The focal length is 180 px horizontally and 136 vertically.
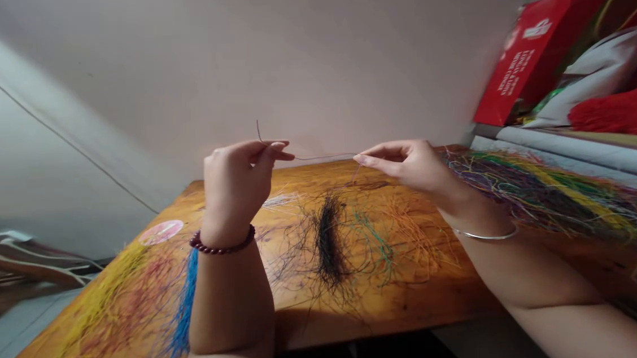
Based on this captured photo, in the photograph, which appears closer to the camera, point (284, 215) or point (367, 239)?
point (367, 239)

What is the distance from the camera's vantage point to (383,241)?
0.376 metres

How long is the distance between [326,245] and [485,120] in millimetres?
870

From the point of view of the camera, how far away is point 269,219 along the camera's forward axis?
496 mm

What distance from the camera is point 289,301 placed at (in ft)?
0.959

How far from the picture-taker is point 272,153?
0.205 m

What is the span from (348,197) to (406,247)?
9.18 inches

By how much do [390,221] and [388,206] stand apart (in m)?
0.064

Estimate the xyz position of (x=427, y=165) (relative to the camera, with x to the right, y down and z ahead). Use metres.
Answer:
(0.119, -0.019, 0.194)

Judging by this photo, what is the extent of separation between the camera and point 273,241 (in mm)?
420

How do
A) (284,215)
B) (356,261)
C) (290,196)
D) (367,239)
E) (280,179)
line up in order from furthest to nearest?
(280,179) > (290,196) > (284,215) > (367,239) > (356,261)

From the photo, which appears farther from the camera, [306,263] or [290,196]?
[290,196]

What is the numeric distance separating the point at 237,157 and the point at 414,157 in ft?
0.633

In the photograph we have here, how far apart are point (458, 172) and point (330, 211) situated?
1.233 ft

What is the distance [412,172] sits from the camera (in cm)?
19.5

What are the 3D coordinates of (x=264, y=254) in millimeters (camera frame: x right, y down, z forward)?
(-120, 224, 387)

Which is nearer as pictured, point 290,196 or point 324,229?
point 324,229

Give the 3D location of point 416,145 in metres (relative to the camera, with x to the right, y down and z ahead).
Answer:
(0.114, -0.051, 0.209)

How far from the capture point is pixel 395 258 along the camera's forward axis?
0.335 meters

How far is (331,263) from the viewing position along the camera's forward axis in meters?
0.342

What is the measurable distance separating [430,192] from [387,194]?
33.2 cm

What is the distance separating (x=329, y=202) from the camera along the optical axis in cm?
51.5

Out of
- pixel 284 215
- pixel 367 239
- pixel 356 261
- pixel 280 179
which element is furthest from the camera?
pixel 280 179
